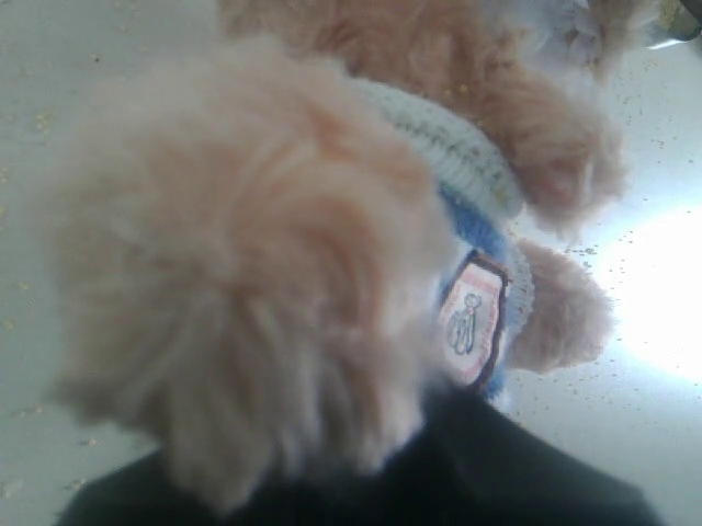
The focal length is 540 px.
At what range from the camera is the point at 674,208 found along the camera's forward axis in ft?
1.448

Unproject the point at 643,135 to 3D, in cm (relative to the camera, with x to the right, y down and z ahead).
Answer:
(22.7, -8.0, 42.0)

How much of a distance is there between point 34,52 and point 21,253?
66mm

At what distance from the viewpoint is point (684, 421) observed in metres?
0.431

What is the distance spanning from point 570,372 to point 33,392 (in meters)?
0.298

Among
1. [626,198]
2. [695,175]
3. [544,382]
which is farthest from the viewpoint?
[695,175]

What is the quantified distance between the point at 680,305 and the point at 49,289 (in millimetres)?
449

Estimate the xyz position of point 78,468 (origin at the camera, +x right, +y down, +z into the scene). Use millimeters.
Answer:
(-88, 74, 177)

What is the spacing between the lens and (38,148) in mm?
176

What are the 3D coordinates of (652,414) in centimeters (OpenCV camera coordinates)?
(22.3, 12.9, 40.1)

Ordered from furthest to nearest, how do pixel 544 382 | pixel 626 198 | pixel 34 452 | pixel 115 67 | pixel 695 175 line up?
1. pixel 695 175
2. pixel 626 198
3. pixel 544 382
4. pixel 115 67
5. pixel 34 452

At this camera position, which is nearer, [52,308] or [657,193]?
[52,308]

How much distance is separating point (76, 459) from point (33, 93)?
119mm

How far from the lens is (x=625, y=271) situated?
0.393m

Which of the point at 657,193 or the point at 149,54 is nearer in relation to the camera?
the point at 149,54

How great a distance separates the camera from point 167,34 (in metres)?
0.202

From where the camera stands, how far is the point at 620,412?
376mm

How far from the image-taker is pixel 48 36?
180 mm

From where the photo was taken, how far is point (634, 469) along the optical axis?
38.2 centimetres

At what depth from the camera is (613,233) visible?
1.266 ft

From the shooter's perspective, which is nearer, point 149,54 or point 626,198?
point 149,54

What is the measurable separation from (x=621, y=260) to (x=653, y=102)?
139 mm

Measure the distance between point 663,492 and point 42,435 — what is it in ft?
1.388
